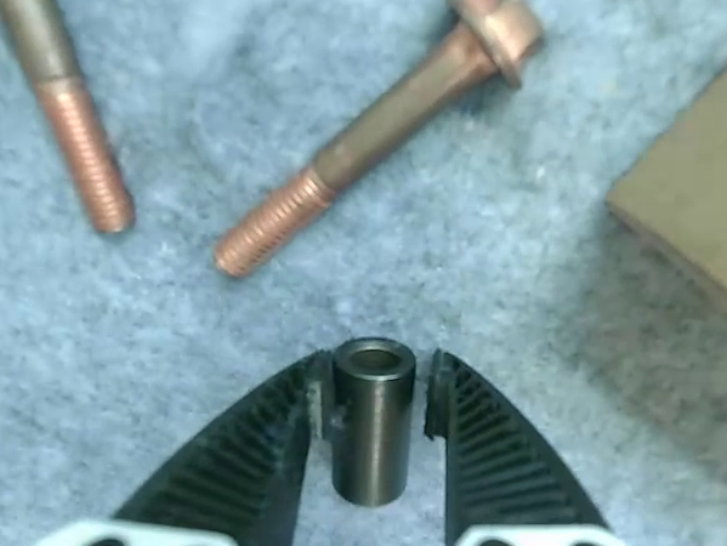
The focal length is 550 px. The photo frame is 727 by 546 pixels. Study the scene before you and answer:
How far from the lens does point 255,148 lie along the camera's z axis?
10.8 centimetres

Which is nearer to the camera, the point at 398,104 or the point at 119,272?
the point at 398,104

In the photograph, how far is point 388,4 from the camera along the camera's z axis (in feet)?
0.320

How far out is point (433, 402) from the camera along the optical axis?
109 millimetres

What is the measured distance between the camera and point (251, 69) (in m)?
0.103

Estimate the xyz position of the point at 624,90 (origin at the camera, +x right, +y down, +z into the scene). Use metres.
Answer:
(0.049, -0.034, 0.102)

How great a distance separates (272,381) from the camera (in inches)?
4.25

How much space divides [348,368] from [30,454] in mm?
89

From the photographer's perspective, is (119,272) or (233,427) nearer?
(233,427)

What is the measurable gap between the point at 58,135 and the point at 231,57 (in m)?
0.035

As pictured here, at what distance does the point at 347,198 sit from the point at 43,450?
10.0 centimetres

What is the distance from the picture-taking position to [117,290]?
0.121 metres

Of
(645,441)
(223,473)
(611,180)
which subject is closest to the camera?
(223,473)

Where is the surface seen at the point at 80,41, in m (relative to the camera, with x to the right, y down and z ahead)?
(-0.052, -0.043, 0.102)

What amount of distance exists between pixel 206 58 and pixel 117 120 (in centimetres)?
2.2

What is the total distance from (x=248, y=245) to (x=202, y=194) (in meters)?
0.014

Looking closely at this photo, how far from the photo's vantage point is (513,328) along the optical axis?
12.1cm

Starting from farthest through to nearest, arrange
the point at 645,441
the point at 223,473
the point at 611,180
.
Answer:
the point at 645,441, the point at 611,180, the point at 223,473

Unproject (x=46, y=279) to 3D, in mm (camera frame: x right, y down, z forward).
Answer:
(-69, 1, 121)

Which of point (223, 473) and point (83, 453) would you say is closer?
point (223, 473)

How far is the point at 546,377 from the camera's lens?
0.412ft

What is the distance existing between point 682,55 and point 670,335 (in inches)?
2.31

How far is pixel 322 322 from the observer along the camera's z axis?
0.122 metres
